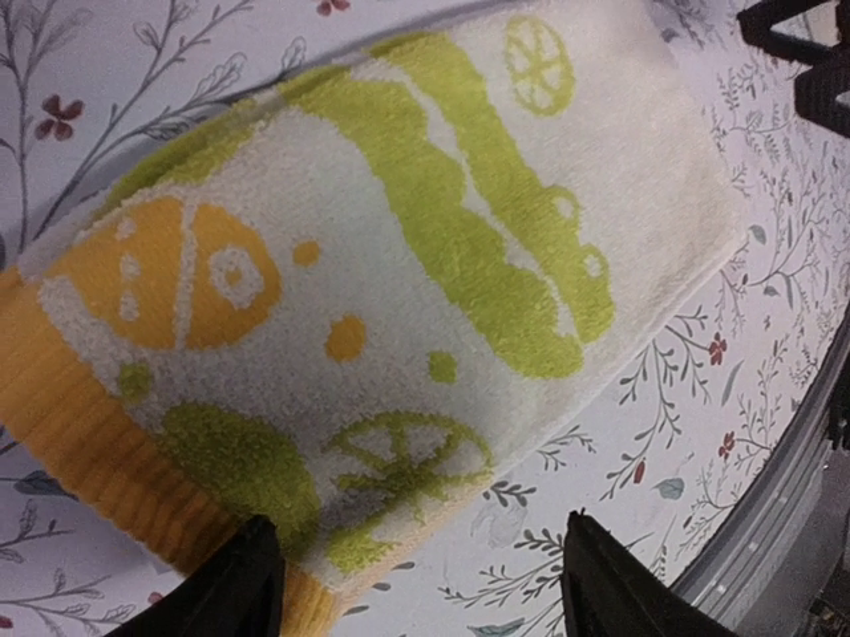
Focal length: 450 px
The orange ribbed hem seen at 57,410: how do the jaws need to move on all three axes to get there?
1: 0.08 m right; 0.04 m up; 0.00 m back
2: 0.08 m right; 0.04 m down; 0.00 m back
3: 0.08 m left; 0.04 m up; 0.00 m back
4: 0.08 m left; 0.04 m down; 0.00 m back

3: 0.08 m left; 0.04 m up; 0.00 m back

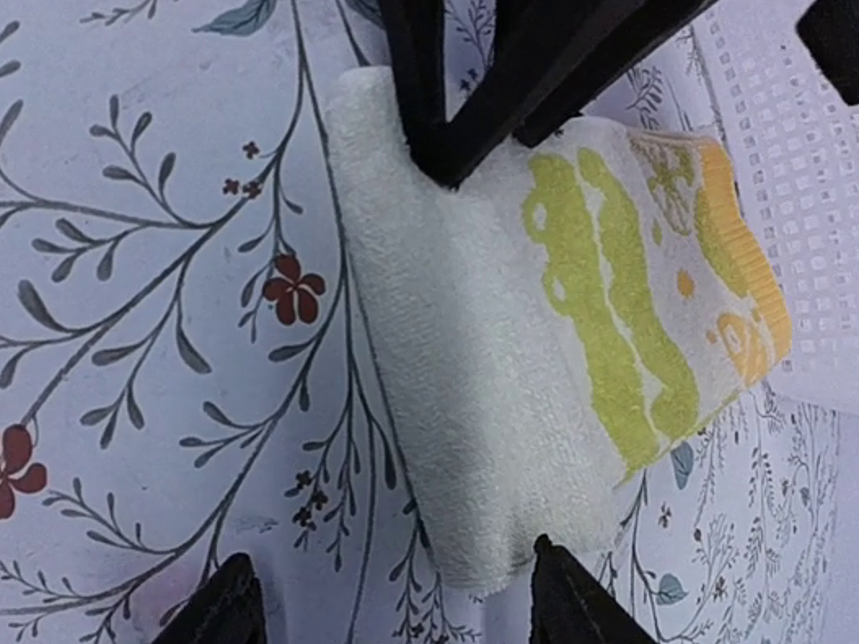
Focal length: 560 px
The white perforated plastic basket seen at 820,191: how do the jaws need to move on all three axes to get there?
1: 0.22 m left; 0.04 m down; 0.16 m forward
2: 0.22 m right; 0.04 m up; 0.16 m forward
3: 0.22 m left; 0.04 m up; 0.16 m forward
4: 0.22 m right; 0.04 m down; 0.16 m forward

2: 0.22 m right; 0.04 m up; 0.16 m forward

